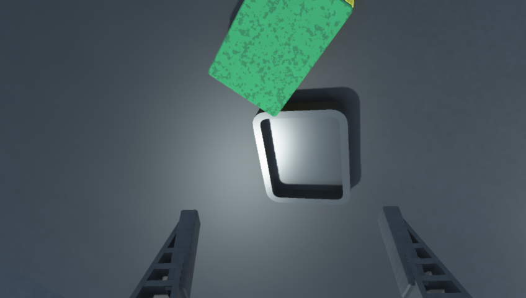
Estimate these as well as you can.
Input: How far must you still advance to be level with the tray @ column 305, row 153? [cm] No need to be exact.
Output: 16
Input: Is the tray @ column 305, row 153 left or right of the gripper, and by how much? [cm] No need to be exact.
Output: 3 right
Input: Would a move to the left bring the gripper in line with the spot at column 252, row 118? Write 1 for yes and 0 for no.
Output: 1
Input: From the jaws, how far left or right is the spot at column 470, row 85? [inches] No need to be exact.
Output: 6 right
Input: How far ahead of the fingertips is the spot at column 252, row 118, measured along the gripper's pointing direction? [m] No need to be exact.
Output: 0.18
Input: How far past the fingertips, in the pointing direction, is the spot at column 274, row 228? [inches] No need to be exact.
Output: 6
